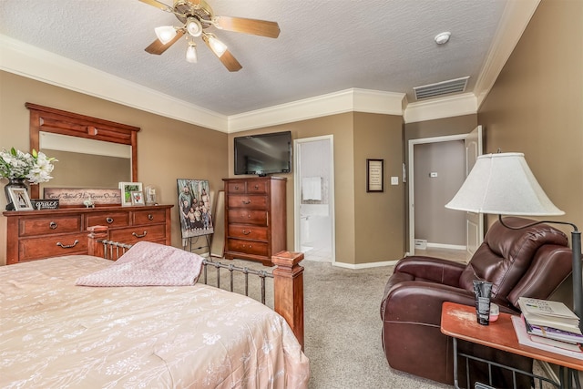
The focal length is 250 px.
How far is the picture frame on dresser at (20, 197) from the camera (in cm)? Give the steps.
Endpoints: (7, 188), (33, 210)
Real size ≈ 31.3 cm
Size in pixels = √((33 - 7)² + (210 - 188)²) = 34 px
Depth = focal length · real size / size in pixels = 250 · 31.3 / 34 = 230.1 cm
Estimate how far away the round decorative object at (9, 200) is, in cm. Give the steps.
Endpoints: (14, 178), (14, 210)
Real size ≈ 30.5 cm
Size in pixels = 210 - 178 = 32 px
Depth = focal length · real size / size in pixels = 250 · 30.5 / 32 = 238.3 cm
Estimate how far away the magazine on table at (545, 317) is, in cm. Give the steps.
Endpoints: (519, 308), (579, 320)
Real size ≈ 24.6 cm
Size in pixels = √((579 - 519)² + (320 - 308)²) = 61 px
Depth = focal length · real size / size in pixels = 250 · 24.6 / 61 = 100.8 cm
